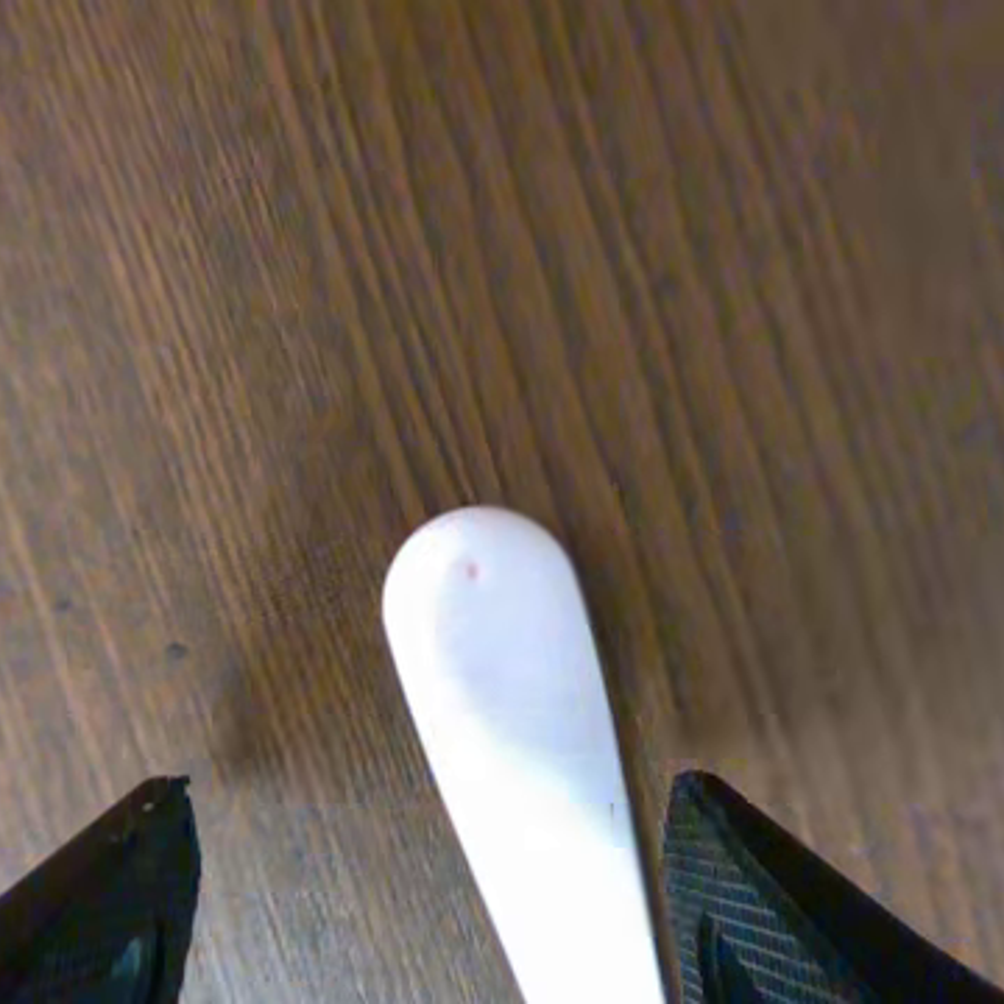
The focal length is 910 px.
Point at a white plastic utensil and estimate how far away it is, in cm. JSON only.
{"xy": [486, 623], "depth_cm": 10.5}
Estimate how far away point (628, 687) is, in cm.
10.9
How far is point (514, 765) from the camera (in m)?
0.107
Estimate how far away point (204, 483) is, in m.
0.107
